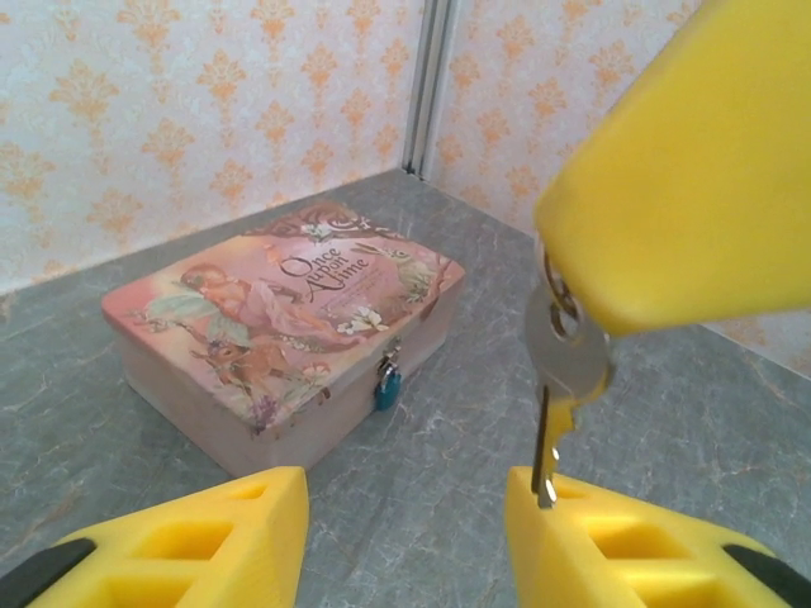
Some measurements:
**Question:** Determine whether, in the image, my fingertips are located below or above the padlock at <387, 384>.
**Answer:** The fingertips appear below the padlock at <387, 384> in the image.

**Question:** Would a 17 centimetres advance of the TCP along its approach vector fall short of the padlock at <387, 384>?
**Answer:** Yes.

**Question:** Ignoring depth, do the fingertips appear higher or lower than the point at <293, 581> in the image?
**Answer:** The fingertips are higher in the image.

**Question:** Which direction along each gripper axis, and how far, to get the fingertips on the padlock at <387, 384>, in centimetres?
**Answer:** Using the gripper's own axes, the move from the fingertips to the padlock at <387, 384> is 1.5 centimetres to the left, 15.4 centimetres down and 25.6 centimetres forward.

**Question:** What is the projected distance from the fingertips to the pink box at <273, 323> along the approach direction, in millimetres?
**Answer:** Approx. 247 millimetres.

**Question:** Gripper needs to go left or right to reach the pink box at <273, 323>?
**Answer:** The answer is left.

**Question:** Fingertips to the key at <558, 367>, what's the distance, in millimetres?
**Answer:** Around 45 millimetres to the key at <558, 367>.

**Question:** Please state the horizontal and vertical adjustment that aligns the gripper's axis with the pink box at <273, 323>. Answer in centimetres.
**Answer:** It's 9.6 centimetres to the left and 9.7 centimetres down in the gripper's frame.

